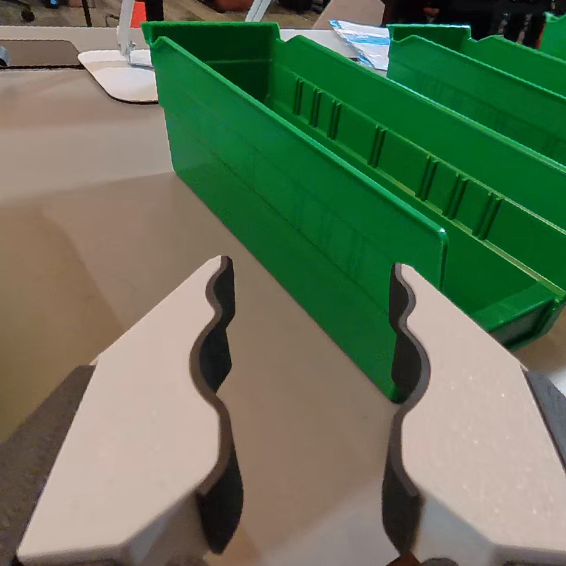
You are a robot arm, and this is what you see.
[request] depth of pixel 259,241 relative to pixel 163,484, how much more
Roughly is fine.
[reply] Approx. 231 millimeters.
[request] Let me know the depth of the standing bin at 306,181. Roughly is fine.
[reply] Approx. 231 millimeters.
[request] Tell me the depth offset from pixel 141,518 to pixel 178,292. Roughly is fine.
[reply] Approx. 50 millimeters.
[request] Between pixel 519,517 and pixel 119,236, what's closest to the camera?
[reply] Pixel 519,517.
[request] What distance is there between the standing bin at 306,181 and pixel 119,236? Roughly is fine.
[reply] Approx. 149 millimeters.
